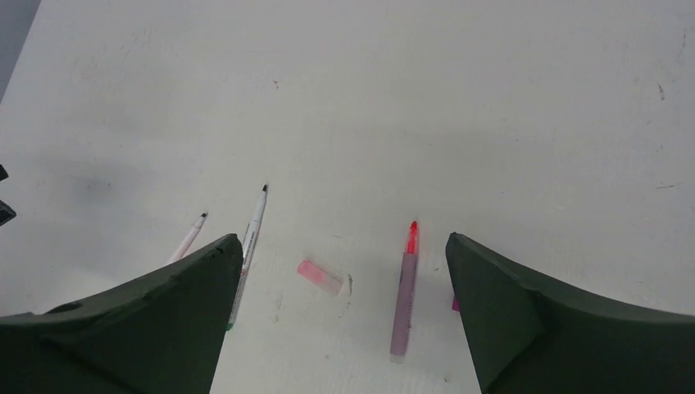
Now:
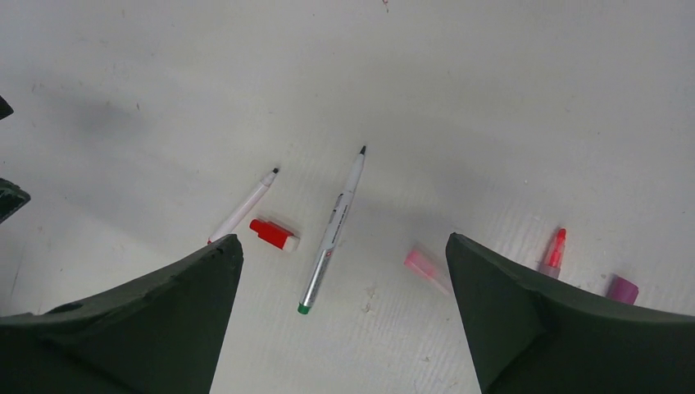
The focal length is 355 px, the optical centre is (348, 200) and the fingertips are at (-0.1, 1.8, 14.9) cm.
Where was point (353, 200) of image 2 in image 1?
[260, 228]
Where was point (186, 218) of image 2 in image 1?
[139, 262]
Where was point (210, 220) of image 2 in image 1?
[156, 259]
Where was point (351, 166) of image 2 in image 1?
[256, 201]
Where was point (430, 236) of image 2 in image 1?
[320, 247]
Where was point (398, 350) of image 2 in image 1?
[304, 352]
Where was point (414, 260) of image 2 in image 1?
[306, 268]
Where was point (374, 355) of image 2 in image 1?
[287, 359]
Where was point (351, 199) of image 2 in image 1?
[257, 228]
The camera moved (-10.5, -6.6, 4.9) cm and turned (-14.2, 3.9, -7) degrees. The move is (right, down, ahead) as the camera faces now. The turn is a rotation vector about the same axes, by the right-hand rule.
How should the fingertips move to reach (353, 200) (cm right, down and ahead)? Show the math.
Same point in image 1: (260, 228)
Lens distortion: small
Without the rotation = (260, 228) rotated by (14.2, -3.9, 7) degrees = (235, 126)
Shift in x = 235 - 353 = -118 px
Pixels from centre = 235 - 348 = -113 px
Depth = (focal length × move right - pixels from centre × move ahead) / shift = (355 × (-10.5) - (-113) × 4.9) / (-118) = (-3727.5 - (-553.7)) / (-118) = -3173.8 / (-118) = 26.9 cm
Right of the camera = (x - centre x) × depth / focal length = (353 - 348) × 26.9 / 355 = 0.4 cm
Down from the camera = (y - centre y) × depth / focal length = (200 - 200) × 26.9 / 355 = 0.0 cm
From the fingertips = (right, down, depth) - fingertips = (0.4, 0.0, 26.9) - (-0.1, 1.8, 14.9) = (0.5, -1.8, 12.0) cm
Would the fingertips close on that exact spot? no
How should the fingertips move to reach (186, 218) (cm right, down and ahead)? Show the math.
Same point in image 1: (139, 262)
Lens distortion: small
Without the rotation = (139, 262) rotated by (14.2, -3.9, 7) degrees = (105, 146)
Shift in x = 105 - 186 = -81 px
Pixels from centre = 105 - 348 = -243 px
Depth = (focal length × move right - pixels from centre × move ahead) / shift = (355 × (-10.5) - (-243) × 4.9) / (-81) = (-3727.5 - (-1190.7)) / (-81) = -2536.8 / (-81) = 31.3 cm
Right of the camera = (x - centre x) × depth / focal length = (186 - 348) × 31.3 / 355 = -14.3 cm
Down from the camera = (y - centre y) × depth / focal length = (218 - 200) × 31.3 / 355 = 1.6 cm
From the fingertips = (right, down, depth) - fingertips = (-14.3, 1.6, 31.3) - (-0.1, 1.8, 14.9) = (-14.2, -0.2, 16.4) cm
Would the fingertips close on that exact spot? no
